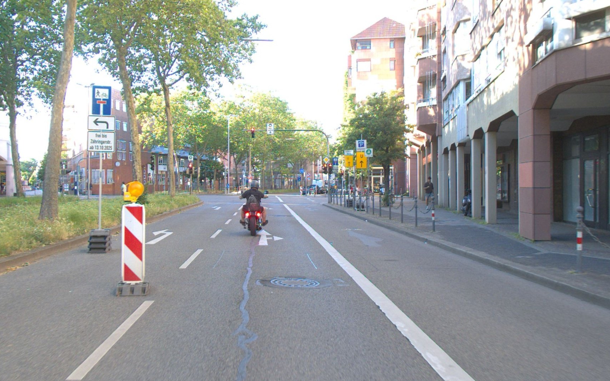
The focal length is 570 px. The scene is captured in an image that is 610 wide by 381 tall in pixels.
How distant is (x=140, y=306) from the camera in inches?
290

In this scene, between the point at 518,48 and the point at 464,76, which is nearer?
the point at 518,48

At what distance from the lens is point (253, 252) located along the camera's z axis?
13227mm

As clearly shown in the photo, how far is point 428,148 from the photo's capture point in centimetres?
4518

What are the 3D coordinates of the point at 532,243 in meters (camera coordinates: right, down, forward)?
(5.52, 1.23, 14.04)

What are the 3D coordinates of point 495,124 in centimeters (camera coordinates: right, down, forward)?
(658, -219, 1987)

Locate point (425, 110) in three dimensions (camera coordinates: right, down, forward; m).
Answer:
(7.61, -4.83, 36.43)

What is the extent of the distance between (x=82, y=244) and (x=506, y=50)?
13.1 metres

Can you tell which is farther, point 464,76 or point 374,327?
point 464,76

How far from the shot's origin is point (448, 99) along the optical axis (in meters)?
32.4

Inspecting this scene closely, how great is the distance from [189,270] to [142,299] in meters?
2.80

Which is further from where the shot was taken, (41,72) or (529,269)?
(41,72)

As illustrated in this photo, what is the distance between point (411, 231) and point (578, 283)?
992 centimetres

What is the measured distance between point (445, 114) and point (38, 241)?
2683 centimetres

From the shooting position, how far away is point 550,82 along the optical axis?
1267 centimetres

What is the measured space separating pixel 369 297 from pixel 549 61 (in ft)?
25.1

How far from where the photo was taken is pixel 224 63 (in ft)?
127

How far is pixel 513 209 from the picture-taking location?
2951 cm

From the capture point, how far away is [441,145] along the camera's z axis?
35.3 meters

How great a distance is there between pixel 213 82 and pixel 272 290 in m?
32.7

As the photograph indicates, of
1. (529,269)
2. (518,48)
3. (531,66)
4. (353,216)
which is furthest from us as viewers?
(353,216)

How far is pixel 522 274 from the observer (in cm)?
1028

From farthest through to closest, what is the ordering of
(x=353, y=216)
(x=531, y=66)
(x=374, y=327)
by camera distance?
(x=353, y=216) → (x=531, y=66) → (x=374, y=327)
